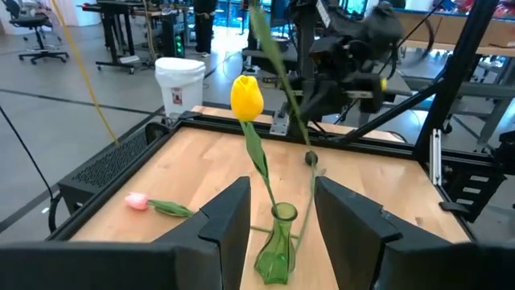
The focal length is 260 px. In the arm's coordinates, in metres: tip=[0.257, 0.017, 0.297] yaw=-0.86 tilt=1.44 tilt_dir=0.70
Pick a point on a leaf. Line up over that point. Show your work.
Leaf: pixel (169, 208)
Going straight down, the gripper lands: below the image
Offset right in the image ≈ -0.163 m
Offset up in the image ≈ 0.299 m
Image right, in the arm's axes = (cos(yaw), sin(yaw)) = (cos(-0.86), sin(-0.86)) = (0.652, -0.758)
Image up, in the arm's axes = (-sin(yaw), cos(yaw)) = (0.758, 0.652)
Move = offset right · image right + offset up · image up = -0.163 · (0.652, -0.758) + 0.299 · (0.758, 0.652) = (0.120, 0.319) m
New position = tip + move = (0.257, 0.017) + (0.120, 0.319) = (0.377, 0.336) m
Length of the move = √(0.120² + 0.319²) = 0.341 m
Lined up before the move (within 0.02 m)? 0.341 ≥ 0.02, so no
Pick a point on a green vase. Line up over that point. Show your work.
Green vase: pixel (274, 266)
Going straight down, the gripper lands: below the image
Offset right in the image ≈ 0.033 m
Offset up in the image ≈ 0.180 m
Image right, in the arm's axes = (cos(yaw), sin(yaw)) = (cos(-0.86), sin(-0.86)) = (0.652, -0.758)
Image up, in the arm's axes = (-sin(yaw), cos(yaw)) = (0.758, 0.652)
Move = offset right · image right + offset up · image up = 0.033 · (0.652, -0.758) + 0.180 · (0.758, 0.652) = (0.158, 0.092) m
New position = tip + move = (0.257, 0.017) + (0.158, 0.092) = (0.415, 0.109) m
Length of the move = √(0.158² + 0.092²) = 0.183 m
Lined up before the move (within 0.02 m)? 0.183 ≥ 0.02, so no
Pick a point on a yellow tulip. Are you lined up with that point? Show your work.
Yellow tulip: pixel (247, 103)
Going straight down, the gripper lands: below the image
Offset right in the image ≈ -0.021 m
Offset up in the image ≈ 0.149 m
Image right, in the arm's axes = (cos(yaw), sin(yaw)) = (cos(-0.86), sin(-0.86)) = (0.652, -0.758)
Image up, in the arm's axes = (-sin(yaw), cos(yaw)) = (0.758, 0.652)
Move = offset right · image right + offset up · image up = -0.021 · (0.652, -0.758) + 0.149 · (0.758, 0.652) = (0.099, 0.113) m
New position = tip + move = (0.257, 0.017) + (0.099, 0.113) = (0.356, 0.130) m
Length of the move = √(0.099² + 0.113²) = 0.150 m
Lined up (within 0.02 m)? 0.150 ≥ 0.02, so no
